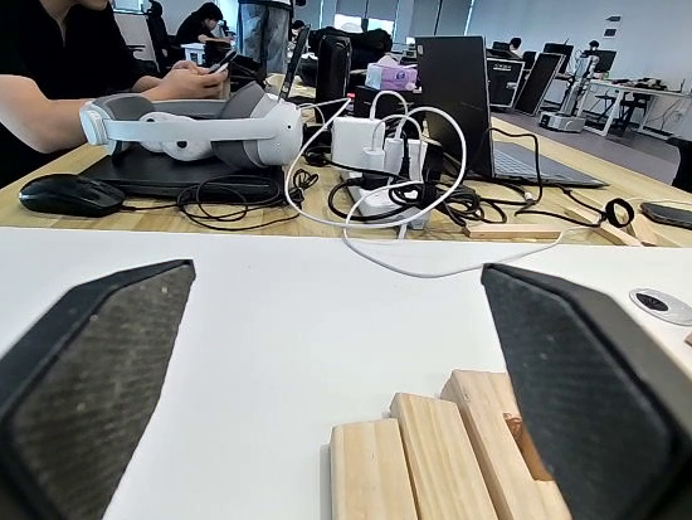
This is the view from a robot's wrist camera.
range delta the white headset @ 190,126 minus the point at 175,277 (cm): 39.2
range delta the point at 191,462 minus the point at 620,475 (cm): 13.8
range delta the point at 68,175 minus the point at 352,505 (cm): 25.7
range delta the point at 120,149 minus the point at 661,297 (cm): 12.3
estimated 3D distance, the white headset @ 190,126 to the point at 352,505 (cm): 45.9
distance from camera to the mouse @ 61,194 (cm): 40.1
